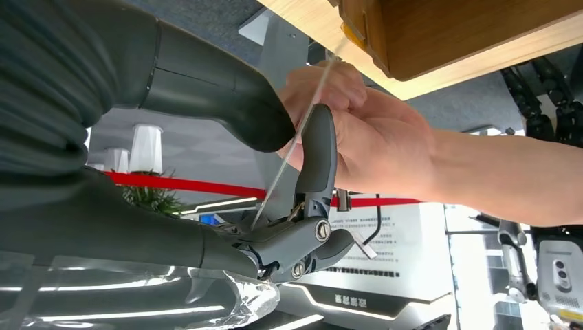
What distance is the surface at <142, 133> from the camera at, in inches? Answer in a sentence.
From the viewpoint of this photo, the surface at <142, 133> is 114.7 inches away.
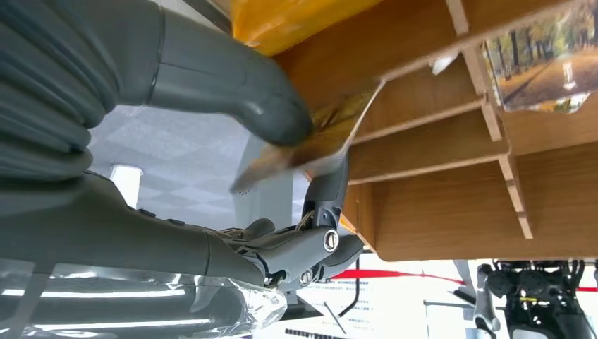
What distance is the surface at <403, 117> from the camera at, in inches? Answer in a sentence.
From the viewpoint of this photo, the surface at <403, 117> is 5.3 inches away.
